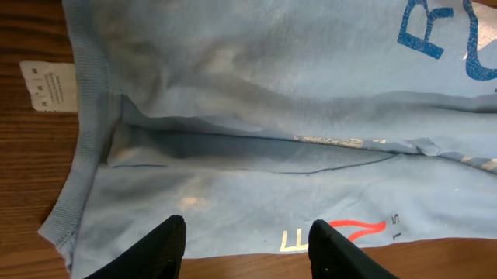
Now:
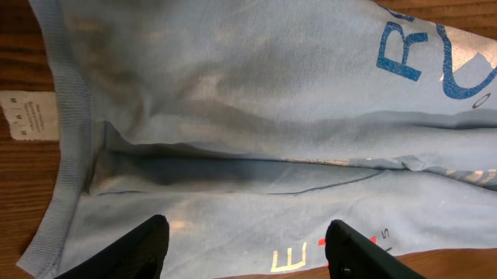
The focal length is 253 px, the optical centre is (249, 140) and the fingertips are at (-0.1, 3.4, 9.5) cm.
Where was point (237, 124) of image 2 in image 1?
[253, 100]
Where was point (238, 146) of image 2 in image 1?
[252, 122]
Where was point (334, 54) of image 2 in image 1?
[354, 28]
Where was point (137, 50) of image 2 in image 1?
[155, 22]
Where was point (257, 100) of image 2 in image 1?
[274, 75]
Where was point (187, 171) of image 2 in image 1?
[201, 147]
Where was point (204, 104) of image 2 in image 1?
[221, 78]
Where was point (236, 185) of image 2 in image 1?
[249, 163]
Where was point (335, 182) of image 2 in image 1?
[348, 164]
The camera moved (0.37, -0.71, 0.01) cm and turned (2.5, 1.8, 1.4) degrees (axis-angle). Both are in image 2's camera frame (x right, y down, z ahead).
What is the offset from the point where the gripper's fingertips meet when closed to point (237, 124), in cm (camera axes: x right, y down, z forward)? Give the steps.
In image 1: (253, 100)
Lens distortion: small
Without the rotation = (253, 100) rotated by (-2.5, -1.8, -1.4) degrees = (244, 111)
Parallax in y = 111 - 124 = -13 px
Pixels from centre = 111 - 140 = -29 px
Depth = (focal length · move down - pixels from centre · move ahead) / parallax = (253 · (-0.71) - (-29) · 0.01) / (-13) = (-179.63 - (-0.29)) / (-13) = -179.34 / (-13) = 13.8 cm
Right of the camera = (x - centre x) · depth / focal length = (237 - 249) · 13.8 / 253 = -0.7 cm
Down from the camera = (y - centre y) · depth / focal length = (124 - 140) · 13.8 / 253 = -0.9 cm
From the fingertips = (right, down, depth) - fingertips = (-0.7, -0.9, 13.8) - (-0.1, 3.4, 9.5) = (-0.6, -4.3, 4.3) cm
Between the fingers? no
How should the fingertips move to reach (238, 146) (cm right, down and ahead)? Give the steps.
In image 1: (252, 122)
Lens distortion: small
Without the rotation = (252, 122) rotated by (-2.5, -1.8, -1.4) degrees = (244, 133)
Parallax in y = 133 - 146 = -13 px
Pixels from centre = 133 - 140 = -7 px
Depth = (focal length · move down - pixels from centre · move ahead) / parallax = (253 · (-0.71) - (-7) · 0.01) / (-13) = (-179.63 - (-0.07)) / (-13) = -179.56 / (-13) = 13.8 cm
Right of the camera = (x - centre x) · depth / focal length = (238 - 249) · 13.8 / 253 = -0.6 cm
Down from the camera = (y - centre y) · depth / focal length = (146 - 140) · 13.8 / 253 = 0.3 cm
From the fingertips = (right, down, depth) - fingertips = (-0.6, 0.3, 13.8) - (-0.1, 3.4, 9.5) = (-0.5, -3.1, 4.3) cm
Between the fingers? no
